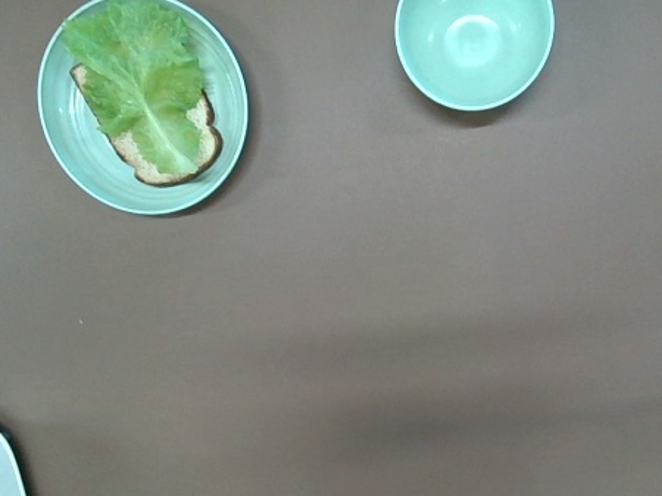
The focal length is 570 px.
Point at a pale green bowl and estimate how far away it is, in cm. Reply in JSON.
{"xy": [472, 13], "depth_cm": 51.3}
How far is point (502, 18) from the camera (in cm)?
51.0
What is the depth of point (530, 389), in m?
0.59
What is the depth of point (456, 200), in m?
0.56
